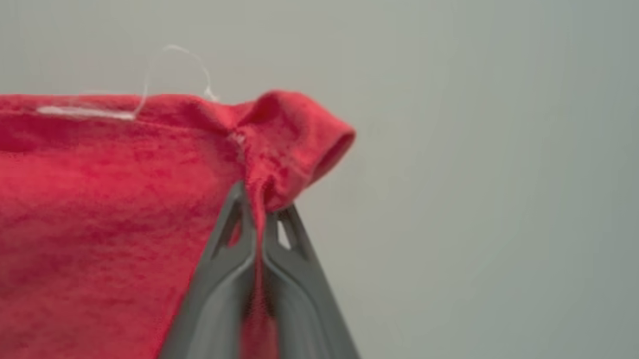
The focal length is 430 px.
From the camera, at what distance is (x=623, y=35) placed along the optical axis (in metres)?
0.364

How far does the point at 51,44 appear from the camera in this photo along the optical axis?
381 millimetres

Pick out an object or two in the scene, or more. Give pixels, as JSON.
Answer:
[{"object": "loose white thread", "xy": [143, 85]}]

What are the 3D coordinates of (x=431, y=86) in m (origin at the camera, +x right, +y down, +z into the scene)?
(0.100, -0.085, 0.405)

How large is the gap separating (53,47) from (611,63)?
0.496m

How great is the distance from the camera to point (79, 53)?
385 mm

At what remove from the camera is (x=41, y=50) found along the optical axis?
38.0cm

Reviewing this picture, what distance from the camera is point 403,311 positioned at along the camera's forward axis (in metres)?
0.422

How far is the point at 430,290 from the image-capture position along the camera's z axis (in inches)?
16.65

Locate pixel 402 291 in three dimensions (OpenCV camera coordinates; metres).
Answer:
(0.075, 0.105, 0.423)

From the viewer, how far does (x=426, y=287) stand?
42.3cm

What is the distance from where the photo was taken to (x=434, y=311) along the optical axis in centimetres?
42.4
